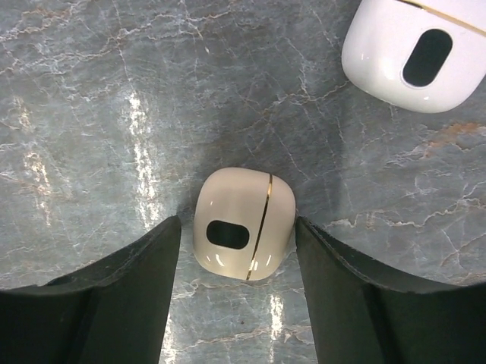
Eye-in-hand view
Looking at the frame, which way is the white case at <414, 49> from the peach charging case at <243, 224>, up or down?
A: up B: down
A: up
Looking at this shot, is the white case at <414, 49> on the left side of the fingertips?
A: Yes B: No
B: No
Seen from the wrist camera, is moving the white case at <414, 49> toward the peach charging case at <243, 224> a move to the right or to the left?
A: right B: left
B: left
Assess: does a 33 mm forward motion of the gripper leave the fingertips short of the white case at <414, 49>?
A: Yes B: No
B: No
